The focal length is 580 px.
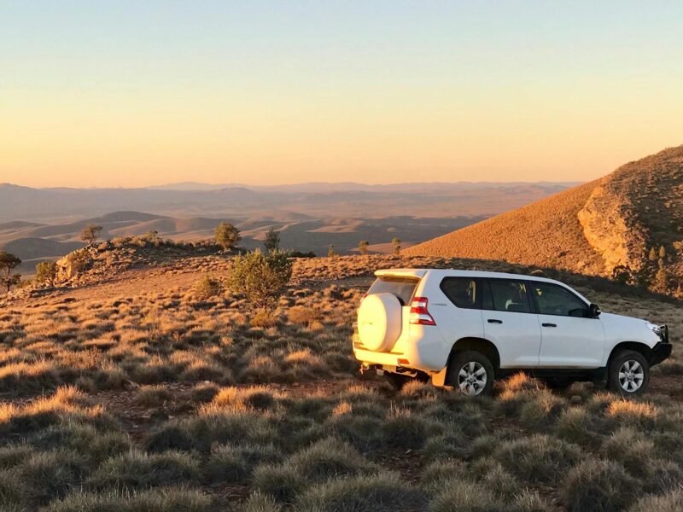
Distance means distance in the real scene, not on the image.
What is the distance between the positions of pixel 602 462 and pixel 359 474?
2.43 m

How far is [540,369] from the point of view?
9312 mm

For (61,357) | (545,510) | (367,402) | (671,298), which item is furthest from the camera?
(671,298)

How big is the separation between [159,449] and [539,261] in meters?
68.7

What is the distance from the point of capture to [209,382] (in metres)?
10.2

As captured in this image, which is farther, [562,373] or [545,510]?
[562,373]

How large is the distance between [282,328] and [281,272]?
4.17 metres

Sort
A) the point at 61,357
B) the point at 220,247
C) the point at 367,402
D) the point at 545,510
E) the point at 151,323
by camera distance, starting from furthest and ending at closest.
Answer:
1. the point at 220,247
2. the point at 151,323
3. the point at 61,357
4. the point at 367,402
5. the point at 545,510

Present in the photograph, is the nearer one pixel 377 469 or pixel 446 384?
pixel 377 469

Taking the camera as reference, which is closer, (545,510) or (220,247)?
(545,510)

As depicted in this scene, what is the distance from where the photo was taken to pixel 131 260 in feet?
150

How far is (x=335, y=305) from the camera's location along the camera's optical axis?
23.2 meters

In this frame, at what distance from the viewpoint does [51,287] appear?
41062 mm

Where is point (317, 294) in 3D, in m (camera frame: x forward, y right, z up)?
(27.16, -1.15, -1.83)

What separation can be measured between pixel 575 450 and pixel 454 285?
3.19 metres

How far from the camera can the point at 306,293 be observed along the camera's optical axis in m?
28.2

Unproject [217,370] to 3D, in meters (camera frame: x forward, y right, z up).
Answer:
(11.11, -2.40, -2.22)

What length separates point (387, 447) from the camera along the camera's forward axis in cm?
706

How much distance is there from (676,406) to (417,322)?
4.01 metres

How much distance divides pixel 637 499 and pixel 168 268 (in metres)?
40.8

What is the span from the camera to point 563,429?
7328 millimetres

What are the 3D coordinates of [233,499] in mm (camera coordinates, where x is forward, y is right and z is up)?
(5418, -1017, -2296)

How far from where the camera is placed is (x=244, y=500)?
5.38 m
